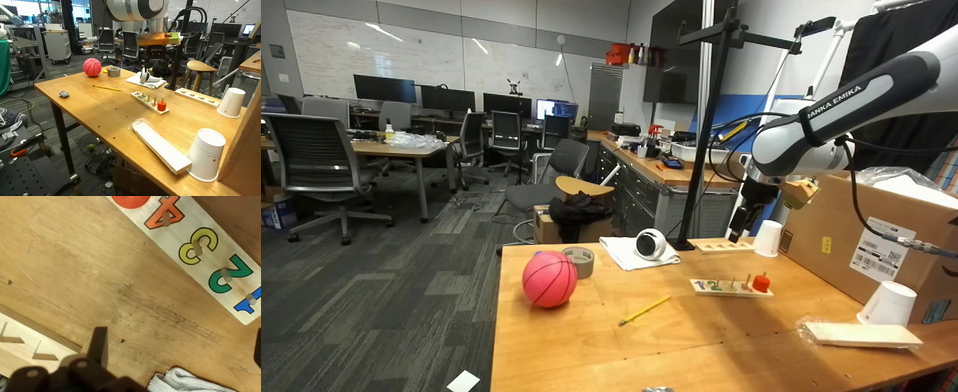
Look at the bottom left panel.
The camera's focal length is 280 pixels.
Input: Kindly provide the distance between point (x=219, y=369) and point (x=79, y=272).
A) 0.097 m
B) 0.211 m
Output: B
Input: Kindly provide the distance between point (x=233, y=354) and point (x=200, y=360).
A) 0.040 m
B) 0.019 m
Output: A
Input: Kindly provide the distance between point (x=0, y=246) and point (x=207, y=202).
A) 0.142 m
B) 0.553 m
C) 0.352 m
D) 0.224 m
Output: D
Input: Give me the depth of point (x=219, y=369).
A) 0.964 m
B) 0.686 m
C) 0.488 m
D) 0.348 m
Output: D
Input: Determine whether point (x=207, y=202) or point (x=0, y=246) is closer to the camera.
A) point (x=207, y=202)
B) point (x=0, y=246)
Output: A
